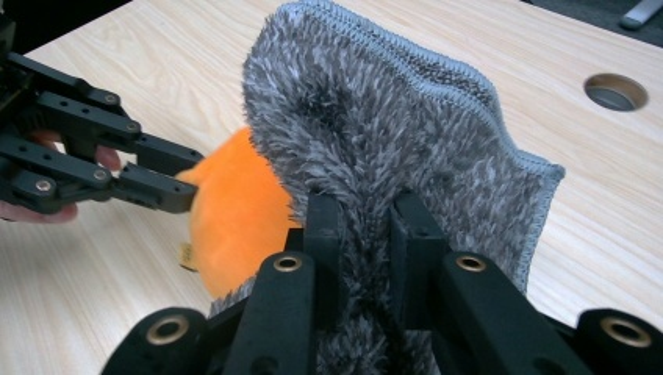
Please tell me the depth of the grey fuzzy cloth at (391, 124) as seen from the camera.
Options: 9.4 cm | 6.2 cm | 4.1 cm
9.4 cm
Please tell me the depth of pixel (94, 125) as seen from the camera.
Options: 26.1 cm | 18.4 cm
18.4 cm
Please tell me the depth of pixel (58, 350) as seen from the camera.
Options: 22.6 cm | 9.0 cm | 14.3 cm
22.6 cm
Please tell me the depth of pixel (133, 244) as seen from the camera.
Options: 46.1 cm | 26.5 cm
26.5 cm
